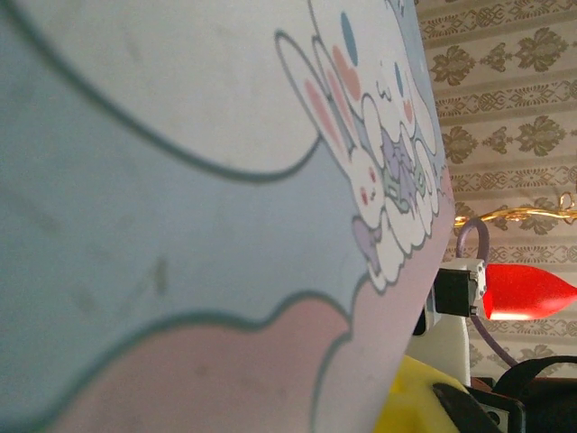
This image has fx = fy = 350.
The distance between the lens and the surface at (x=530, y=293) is 47.4 cm.
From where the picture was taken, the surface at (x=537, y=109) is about 59.5 cm away.
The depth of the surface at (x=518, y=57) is 59.0 cm.
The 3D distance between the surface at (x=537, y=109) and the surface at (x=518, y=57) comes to 9.4 cm.
